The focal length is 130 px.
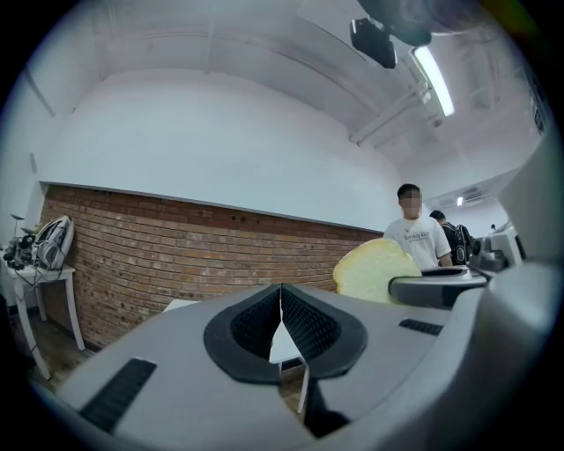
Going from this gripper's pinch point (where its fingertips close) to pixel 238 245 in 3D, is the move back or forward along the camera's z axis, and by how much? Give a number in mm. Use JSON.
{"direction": "forward", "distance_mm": 823}

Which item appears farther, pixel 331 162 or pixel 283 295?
pixel 331 162

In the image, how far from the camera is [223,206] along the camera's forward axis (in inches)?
33.01

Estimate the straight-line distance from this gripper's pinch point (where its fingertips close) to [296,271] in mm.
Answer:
1043

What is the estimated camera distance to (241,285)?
88.3cm

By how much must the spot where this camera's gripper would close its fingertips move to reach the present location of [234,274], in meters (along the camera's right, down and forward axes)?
(-0.334, 0.314, 0.772)

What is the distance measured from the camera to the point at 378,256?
13.9cm

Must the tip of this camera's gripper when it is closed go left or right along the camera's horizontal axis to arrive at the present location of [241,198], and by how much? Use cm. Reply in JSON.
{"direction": "left", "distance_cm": 26.9}

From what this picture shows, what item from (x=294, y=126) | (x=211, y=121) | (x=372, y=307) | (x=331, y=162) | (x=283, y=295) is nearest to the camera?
(x=372, y=307)

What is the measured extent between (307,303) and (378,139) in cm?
311.1

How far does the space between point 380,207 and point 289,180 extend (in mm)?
1504

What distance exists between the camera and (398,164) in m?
2.476

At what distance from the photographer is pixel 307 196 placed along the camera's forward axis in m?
1.107

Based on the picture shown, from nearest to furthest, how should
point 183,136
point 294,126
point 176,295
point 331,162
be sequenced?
1. point 176,295
2. point 183,136
3. point 294,126
4. point 331,162

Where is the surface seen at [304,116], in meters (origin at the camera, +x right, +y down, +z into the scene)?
(0.285, -1.284, 1.343)

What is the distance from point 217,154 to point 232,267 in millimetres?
814

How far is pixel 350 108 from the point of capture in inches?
57.64

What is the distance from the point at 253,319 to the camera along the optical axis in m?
0.073

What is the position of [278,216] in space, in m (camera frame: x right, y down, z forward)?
(-0.023, -0.055, 1.106)

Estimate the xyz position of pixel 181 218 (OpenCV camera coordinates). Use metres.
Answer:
(-0.683, -0.027, 0.798)

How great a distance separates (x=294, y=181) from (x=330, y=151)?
758 millimetres

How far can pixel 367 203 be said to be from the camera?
1507 millimetres

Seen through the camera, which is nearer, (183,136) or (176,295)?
(176,295)

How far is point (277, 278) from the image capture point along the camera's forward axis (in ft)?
3.287

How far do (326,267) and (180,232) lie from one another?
1.264 metres

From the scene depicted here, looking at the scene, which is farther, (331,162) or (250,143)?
(331,162)

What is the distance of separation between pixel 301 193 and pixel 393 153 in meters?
2.876
